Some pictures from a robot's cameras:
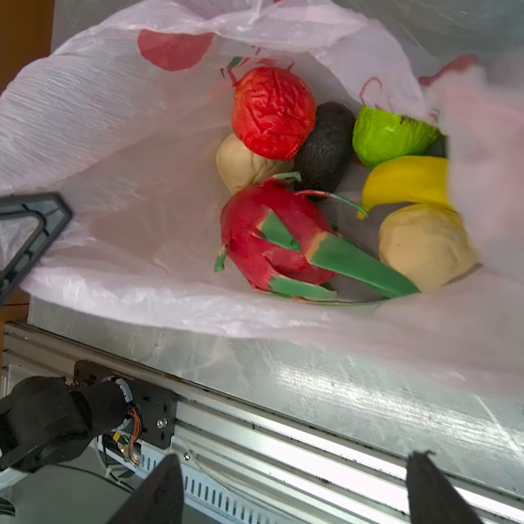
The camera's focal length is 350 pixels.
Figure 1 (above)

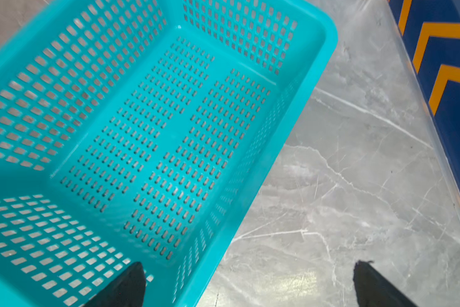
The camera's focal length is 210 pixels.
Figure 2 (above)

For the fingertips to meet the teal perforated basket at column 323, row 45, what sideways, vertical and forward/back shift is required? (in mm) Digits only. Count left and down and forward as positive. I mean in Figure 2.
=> [-79, -82, 178]
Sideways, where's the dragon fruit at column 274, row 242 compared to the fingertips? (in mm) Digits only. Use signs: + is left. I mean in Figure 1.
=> 14
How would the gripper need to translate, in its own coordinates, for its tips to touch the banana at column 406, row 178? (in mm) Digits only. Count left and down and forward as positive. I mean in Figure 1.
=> [-92, -25, 217]
